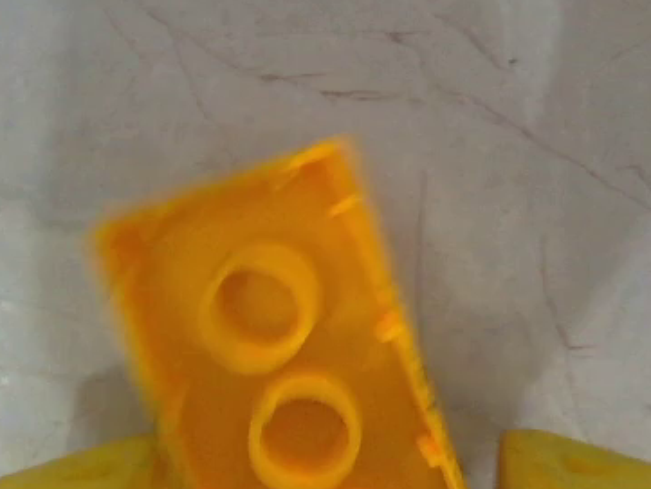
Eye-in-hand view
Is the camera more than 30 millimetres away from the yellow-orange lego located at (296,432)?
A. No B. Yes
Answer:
B. Yes
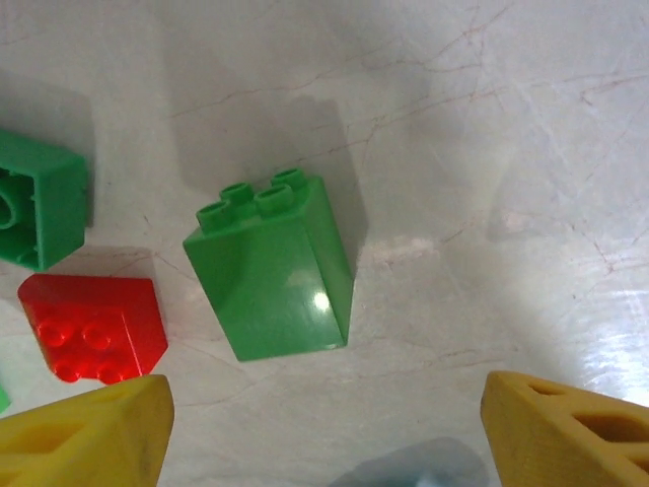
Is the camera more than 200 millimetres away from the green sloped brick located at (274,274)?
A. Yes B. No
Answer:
B. No
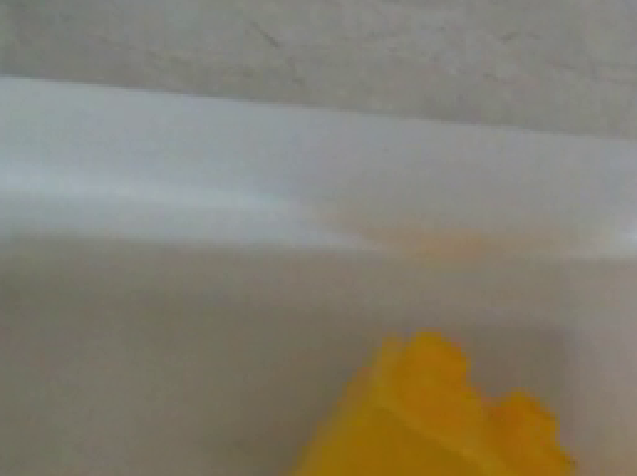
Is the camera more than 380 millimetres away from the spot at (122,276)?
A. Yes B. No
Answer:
B. No
